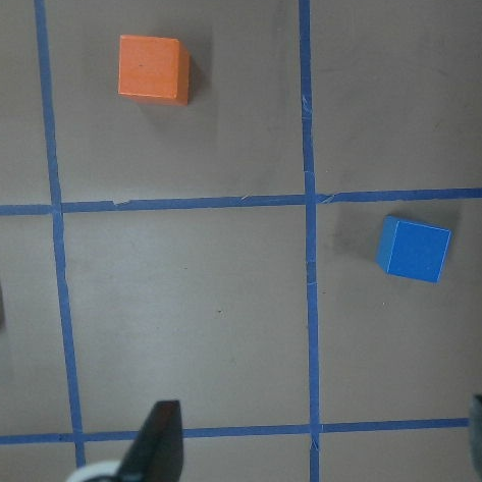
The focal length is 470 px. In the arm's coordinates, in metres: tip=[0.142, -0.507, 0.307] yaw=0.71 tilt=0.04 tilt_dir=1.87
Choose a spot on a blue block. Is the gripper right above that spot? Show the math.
Blue block: at (413, 248)
Spot straight below the gripper: (295, 273)
Gap right in the image ≈ 0.104 m
Gap up in the image ≈ 0.028 m
Image right, in the arm's axes = (cos(yaw), sin(yaw)) = (cos(0.71), sin(0.71)) = (0.758, 0.652)
Image up, in the arm's axes = (-sin(yaw), cos(yaw)) = (-0.652, 0.758)
Move = gap right * image right + gap up * image up = 0.104 * (0.758, 0.652) + 0.028 * (-0.652, 0.758) = (0.061, 0.089) m
Goal = tip + move = (0.142, -0.507) + (0.061, 0.089) = (0.203, -0.418) m
Length of the move = sqrt(0.061^2 + 0.089^2) = 0.108 m
Lined up (within 0.02 m)? 0.108 >= 0.02, so no
